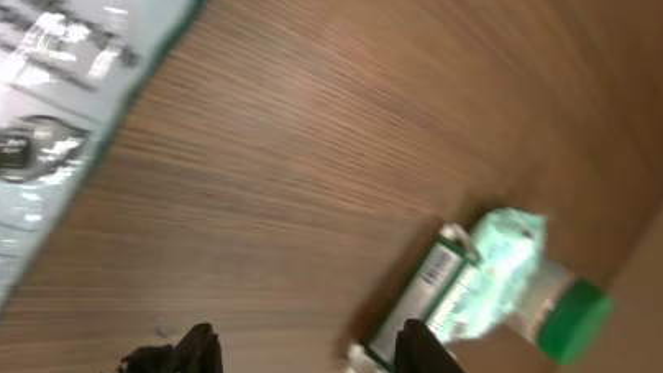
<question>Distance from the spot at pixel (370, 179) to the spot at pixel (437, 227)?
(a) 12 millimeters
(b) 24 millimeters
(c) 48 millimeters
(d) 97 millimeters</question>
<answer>(d) 97 millimeters</answer>
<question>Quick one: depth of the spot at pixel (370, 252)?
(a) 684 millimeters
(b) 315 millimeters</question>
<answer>(b) 315 millimeters</answer>
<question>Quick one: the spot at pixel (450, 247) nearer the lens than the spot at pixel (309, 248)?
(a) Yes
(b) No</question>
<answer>(b) No</answer>
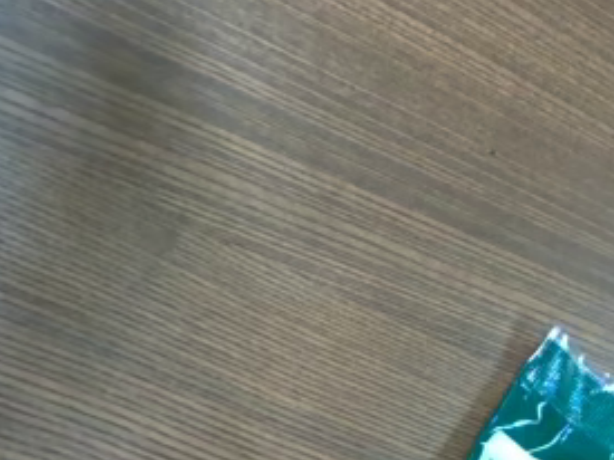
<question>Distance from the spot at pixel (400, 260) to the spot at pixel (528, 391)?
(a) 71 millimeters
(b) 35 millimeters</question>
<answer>(a) 71 millimeters</answer>
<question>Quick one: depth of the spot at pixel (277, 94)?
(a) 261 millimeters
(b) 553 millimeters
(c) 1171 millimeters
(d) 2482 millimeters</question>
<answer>(a) 261 millimeters</answer>
